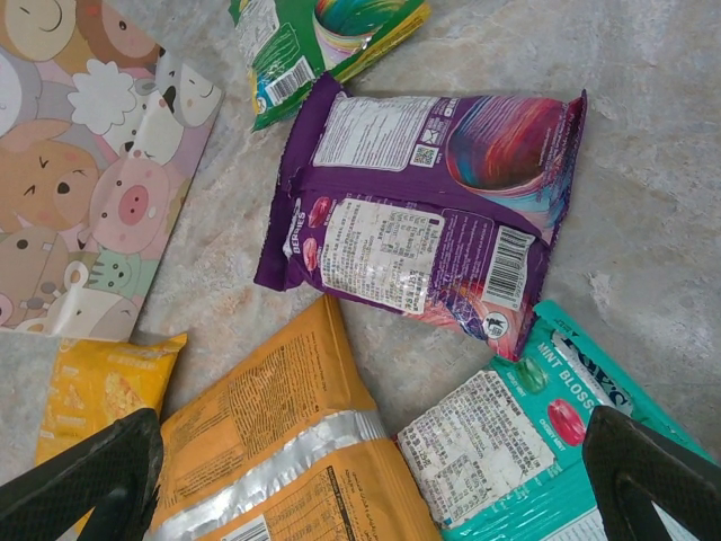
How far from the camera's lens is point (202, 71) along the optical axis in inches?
14.52

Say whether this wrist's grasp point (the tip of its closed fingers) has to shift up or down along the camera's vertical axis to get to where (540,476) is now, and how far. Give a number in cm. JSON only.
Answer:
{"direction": "down", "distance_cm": 4.5}

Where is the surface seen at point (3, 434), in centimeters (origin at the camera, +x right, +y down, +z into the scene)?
(-32.8, 14.8, 39.6)

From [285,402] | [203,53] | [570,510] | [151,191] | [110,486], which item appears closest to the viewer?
[110,486]

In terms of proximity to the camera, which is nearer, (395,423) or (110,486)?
(110,486)

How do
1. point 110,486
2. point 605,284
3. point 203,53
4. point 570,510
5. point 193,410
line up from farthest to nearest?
point 203,53 > point 193,410 > point 605,284 > point 570,510 > point 110,486

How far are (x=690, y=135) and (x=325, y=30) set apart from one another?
204 millimetres

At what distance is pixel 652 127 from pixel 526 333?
113 mm

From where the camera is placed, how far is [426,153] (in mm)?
219

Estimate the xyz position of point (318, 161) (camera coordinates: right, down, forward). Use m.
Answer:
(-0.026, -0.062, 0.250)

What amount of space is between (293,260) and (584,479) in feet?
0.549

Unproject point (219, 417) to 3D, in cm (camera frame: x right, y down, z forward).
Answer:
(-8.3, 8.4, 25.1)

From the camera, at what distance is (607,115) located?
0.214 metres

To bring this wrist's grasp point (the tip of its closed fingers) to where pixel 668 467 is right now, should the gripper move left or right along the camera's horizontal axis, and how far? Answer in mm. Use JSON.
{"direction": "right", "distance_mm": 46}

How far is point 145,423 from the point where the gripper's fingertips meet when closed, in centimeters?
4.7

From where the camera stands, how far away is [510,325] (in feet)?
0.629

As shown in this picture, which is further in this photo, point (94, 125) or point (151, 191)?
point (151, 191)

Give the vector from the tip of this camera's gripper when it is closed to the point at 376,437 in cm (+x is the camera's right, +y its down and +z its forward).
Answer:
(0.4, 4.4, 11.3)

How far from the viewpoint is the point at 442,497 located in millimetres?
190

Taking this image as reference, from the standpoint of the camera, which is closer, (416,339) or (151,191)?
(416,339)

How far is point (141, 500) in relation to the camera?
87mm

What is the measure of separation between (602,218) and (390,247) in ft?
0.329

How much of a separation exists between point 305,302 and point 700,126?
0.219 m

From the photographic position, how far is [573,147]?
20.7 centimetres

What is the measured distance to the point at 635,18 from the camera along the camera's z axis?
21.7 cm

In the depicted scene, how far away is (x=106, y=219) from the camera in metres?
0.295

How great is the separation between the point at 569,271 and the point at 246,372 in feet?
0.592
